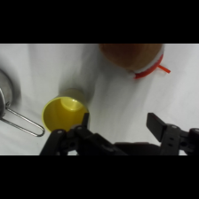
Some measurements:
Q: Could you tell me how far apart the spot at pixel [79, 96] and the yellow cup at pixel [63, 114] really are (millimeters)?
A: 67 millimeters
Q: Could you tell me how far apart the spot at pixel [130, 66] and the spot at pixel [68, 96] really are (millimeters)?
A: 114 millimeters
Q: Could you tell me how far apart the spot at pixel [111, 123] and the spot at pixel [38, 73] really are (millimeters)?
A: 208 millimeters
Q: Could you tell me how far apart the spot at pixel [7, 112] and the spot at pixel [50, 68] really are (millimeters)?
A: 153 millimeters
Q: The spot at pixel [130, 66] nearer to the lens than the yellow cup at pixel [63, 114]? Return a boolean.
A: true
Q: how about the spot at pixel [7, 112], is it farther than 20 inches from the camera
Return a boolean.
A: false
